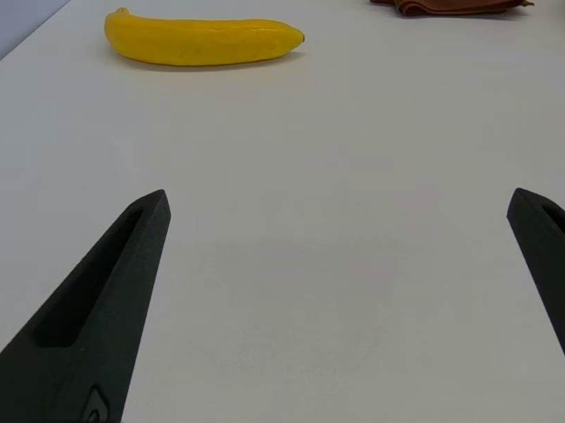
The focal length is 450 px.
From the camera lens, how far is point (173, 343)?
0.643 feet

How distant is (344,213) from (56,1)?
1.526 feet

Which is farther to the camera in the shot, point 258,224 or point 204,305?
point 258,224

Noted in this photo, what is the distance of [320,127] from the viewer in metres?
0.326

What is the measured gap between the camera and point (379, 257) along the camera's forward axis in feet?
0.750

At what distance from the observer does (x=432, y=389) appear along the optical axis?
0.173 m

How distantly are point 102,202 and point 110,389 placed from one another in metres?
0.208

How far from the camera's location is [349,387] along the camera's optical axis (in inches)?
6.95

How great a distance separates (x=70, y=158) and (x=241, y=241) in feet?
0.472

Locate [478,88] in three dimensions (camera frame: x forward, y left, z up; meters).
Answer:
(0.366, -0.163, 0.102)

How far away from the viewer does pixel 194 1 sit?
55.4cm

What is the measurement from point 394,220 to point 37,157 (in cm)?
23.6

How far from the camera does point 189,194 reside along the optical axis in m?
0.273

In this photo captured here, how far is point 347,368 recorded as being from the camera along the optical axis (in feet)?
0.598

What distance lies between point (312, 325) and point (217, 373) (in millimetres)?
45

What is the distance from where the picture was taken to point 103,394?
0.077m

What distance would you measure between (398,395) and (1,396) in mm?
145

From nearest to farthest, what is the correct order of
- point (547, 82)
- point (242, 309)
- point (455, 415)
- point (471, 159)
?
point (455, 415) < point (242, 309) < point (471, 159) < point (547, 82)

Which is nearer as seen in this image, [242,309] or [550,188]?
[242,309]

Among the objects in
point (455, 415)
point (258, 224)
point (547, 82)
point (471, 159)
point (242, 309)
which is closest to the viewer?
point (455, 415)

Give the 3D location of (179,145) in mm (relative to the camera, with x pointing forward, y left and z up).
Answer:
(314, 70, 45)

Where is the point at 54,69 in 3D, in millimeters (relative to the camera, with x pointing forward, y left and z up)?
(415, 202, 126)

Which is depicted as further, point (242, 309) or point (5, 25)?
point (5, 25)
